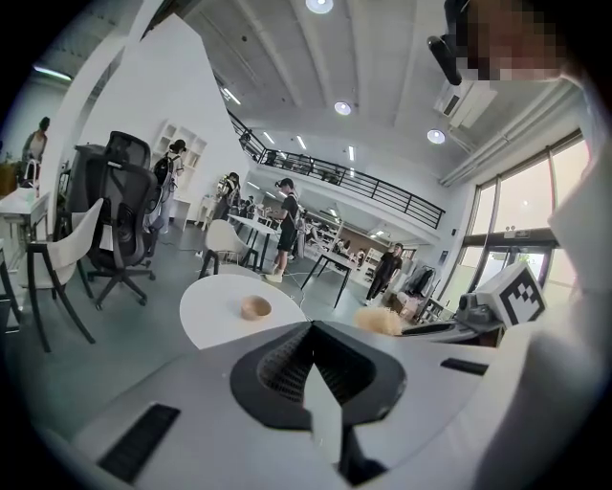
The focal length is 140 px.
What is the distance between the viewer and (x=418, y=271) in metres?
3.723

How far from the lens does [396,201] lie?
4351 millimetres

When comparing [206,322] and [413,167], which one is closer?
[206,322]

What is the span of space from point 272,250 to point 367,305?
9.229ft

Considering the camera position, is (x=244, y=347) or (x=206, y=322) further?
(x=206, y=322)

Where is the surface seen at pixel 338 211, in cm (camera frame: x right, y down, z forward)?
(119.8, -141.9, 545.2)

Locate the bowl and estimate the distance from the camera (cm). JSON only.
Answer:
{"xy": [255, 307], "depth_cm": 51.6}

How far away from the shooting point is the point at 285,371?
6.9cm

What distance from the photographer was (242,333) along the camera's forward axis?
39.4 cm

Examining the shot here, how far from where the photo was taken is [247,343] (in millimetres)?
70

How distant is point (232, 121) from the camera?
370.2 cm

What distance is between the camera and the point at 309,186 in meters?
5.010

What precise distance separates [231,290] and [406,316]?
13.120 feet

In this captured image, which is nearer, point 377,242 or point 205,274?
point 205,274

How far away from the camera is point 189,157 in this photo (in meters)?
2.165

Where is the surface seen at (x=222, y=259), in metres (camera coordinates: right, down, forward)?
(-1.376, 0.200, 2.108)

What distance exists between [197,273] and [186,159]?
2.433 m
